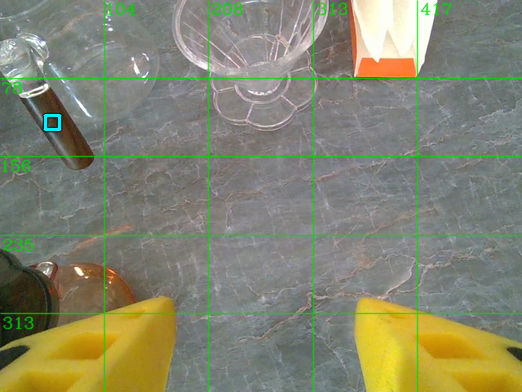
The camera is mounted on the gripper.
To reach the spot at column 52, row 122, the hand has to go left.
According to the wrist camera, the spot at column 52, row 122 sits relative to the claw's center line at 20 mm up.
